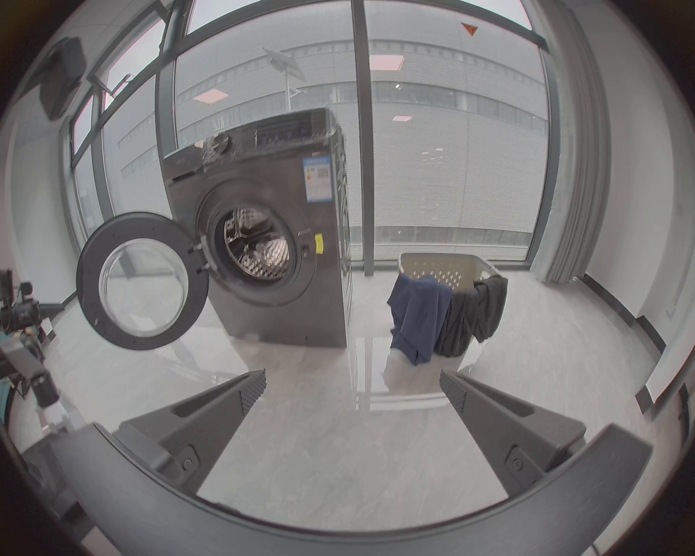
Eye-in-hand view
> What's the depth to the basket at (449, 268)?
775 millimetres
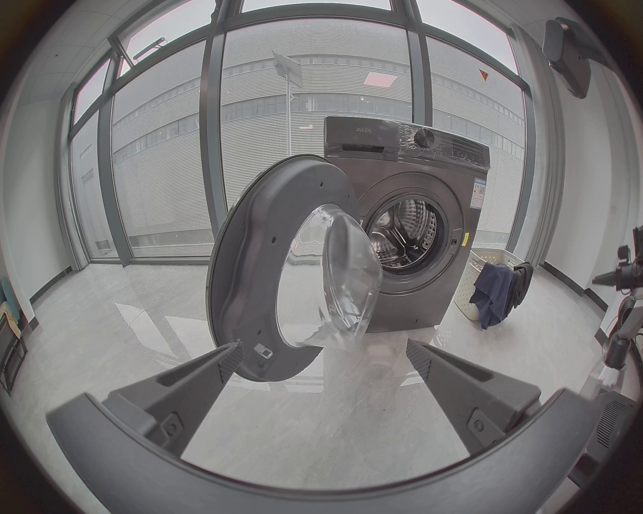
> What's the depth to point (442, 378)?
60 millimetres
